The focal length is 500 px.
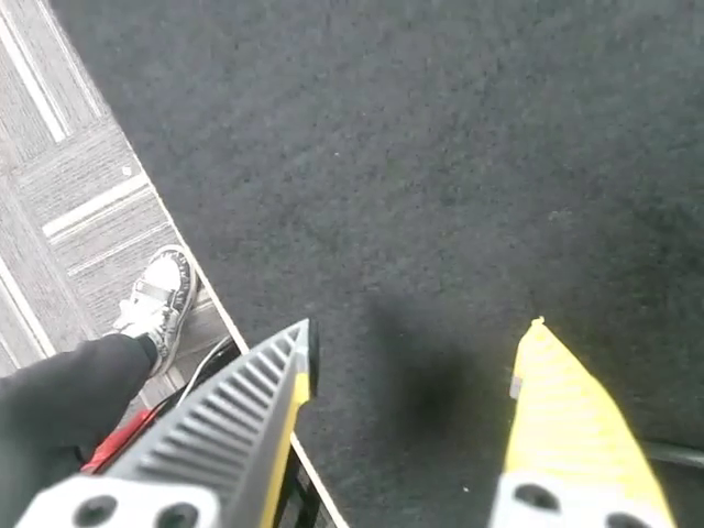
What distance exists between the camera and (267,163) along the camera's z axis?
0.522 ft

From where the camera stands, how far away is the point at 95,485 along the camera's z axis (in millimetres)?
74

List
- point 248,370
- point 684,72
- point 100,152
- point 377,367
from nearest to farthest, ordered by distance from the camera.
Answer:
point 248,370 < point 684,72 < point 377,367 < point 100,152

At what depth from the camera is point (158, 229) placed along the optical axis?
1059 millimetres

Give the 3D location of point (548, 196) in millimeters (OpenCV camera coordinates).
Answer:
(62, -18, 149)

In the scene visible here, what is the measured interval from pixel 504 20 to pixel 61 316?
122.1 cm

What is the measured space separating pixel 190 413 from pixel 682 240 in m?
0.142

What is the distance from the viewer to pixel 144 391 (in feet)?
3.742

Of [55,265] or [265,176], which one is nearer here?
[265,176]

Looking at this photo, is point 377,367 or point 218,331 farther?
point 218,331

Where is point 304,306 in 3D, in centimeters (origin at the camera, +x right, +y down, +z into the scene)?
(-1.2, 1.6, 16.9)

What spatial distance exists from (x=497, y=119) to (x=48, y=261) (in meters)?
1.186

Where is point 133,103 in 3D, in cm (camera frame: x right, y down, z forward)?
(-6.6, -4.9, 16.1)

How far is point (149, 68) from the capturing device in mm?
157

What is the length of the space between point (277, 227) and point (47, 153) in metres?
1.083

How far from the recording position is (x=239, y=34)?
15.1cm

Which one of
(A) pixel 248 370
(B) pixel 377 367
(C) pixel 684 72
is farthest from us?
(B) pixel 377 367

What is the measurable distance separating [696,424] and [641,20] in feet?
0.399

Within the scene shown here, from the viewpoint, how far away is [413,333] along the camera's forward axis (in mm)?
165

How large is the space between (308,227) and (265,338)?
0.043 metres

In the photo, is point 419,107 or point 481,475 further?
point 481,475

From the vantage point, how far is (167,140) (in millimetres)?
162

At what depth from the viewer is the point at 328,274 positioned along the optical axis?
16.5 cm
